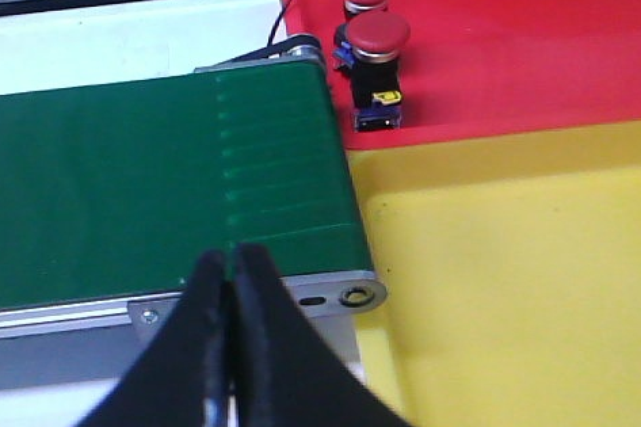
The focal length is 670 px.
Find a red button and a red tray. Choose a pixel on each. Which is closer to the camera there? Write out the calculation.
Red button: at (374, 31), depth ≈ 39.9 cm
Red tray: at (534, 6), depth ≈ 52.7 cm
Compare the depths: 39.9 < 52.7
Closer: red button
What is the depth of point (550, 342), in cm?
32.9
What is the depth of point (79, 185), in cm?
34.6
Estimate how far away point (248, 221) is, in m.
0.319
